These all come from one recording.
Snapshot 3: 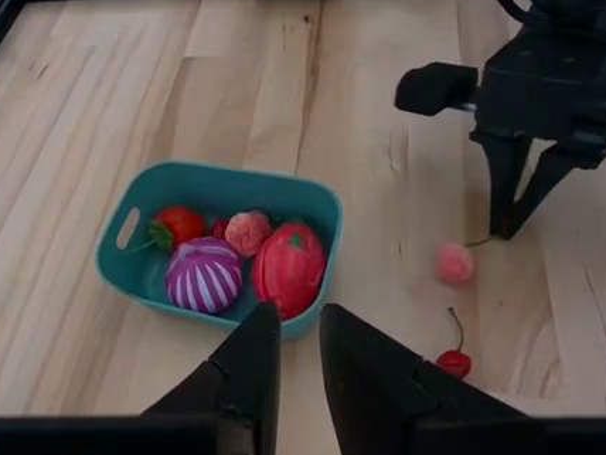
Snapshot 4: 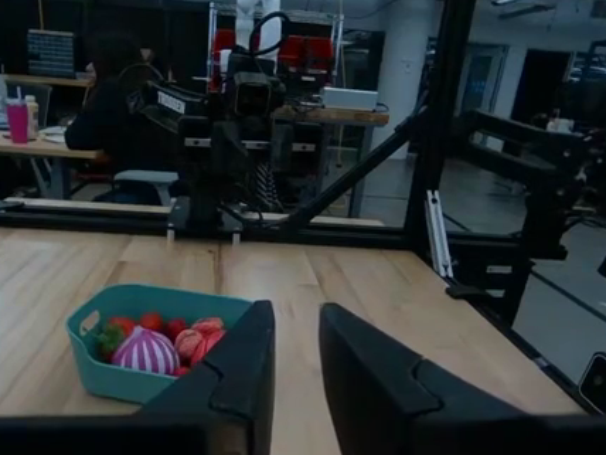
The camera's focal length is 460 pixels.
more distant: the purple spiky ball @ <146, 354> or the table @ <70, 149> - the table
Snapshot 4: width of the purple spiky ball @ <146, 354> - 2.0 inches
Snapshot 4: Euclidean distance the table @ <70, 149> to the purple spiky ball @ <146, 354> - 75.6 inches
